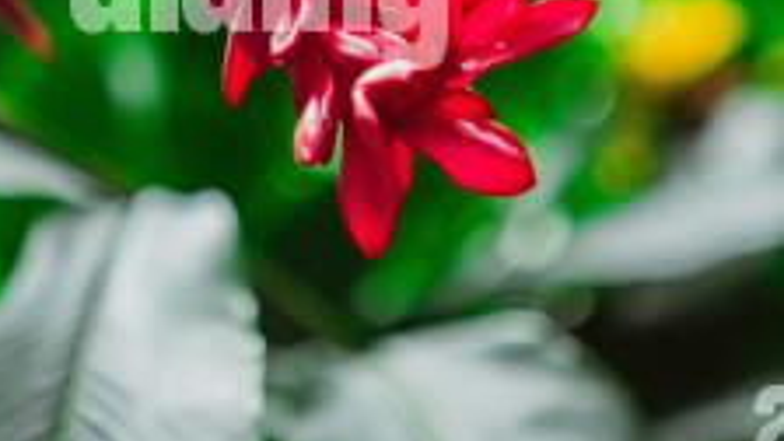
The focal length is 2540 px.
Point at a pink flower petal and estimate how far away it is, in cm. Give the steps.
Location: (470, 148)
Opposite edges: (414, 113), (533, 183)
Span in pixels = sqrt((533 - 414)**2 + (183 - 113)**2) = 138 px
Real span ~ 3.2 cm
Distance from the camera = focal length * real span / span in pixels = 2540 * 3.2 / 138 = 58.9 cm
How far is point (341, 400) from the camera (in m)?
0.806
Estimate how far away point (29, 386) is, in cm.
72.2
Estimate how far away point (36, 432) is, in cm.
69.6
